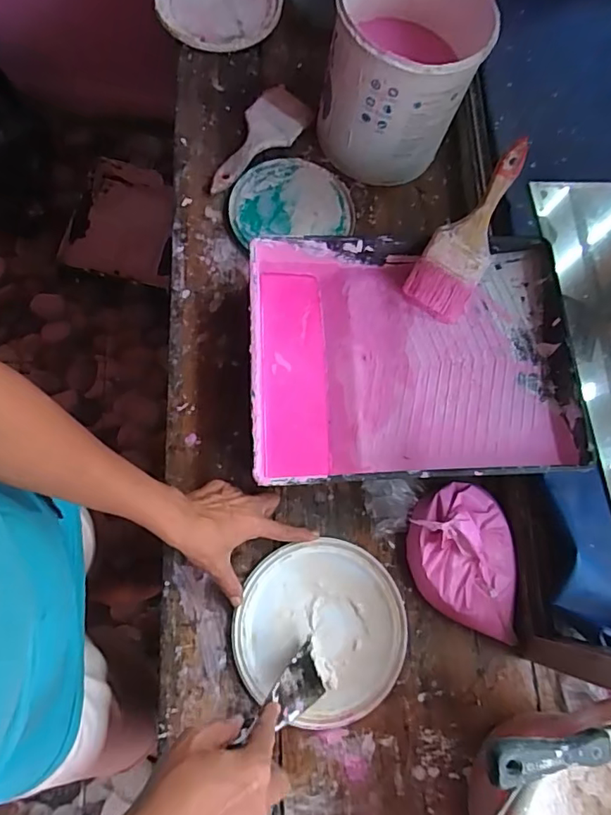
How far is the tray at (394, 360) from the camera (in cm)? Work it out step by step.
Opposite edges: (249, 365), (573, 367)
Actual span across the view ≈ 36.6 cm
Apparent span = √((573 − 249)² + (367 − 365)²) = 324 px
Focal length ≈ 520 px
Depth = focal length × actual span / apparent span = 520 × 36.6 / 324 = 58.7 cm
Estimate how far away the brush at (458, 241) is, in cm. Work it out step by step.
Opposite edges: (523, 137), (430, 315)
Actual span across the view ≈ 22.6 cm
Apparent span = √((523 − 430)² + (315 − 137)²) = 201 px
Depth = focal length × actual span / apparent span = 520 × 22.6 / 201 = 58.5 cm
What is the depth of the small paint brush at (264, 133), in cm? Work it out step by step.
Opposite edges: (297, 97), (209, 191)
Actual span across the view ≈ 17.2 cm
Apparent span = √((297 − 209)² + (191 − 97)²) = 129 px
Depth = focal length × actual span / apparent span = 520 × 17.2 / 129 = 69.3 cm
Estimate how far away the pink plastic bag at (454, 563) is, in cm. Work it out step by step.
Opposite edges: (462, 482), (464, 626)
Actual span across the view ≈ 15.5 cm
Apparent span = √((464 − 462)² + (626 − 482)²) = 144 px
Depth = focal length × actual span / apparent span = 520 × 15.5 / 144 = 56.0 cm
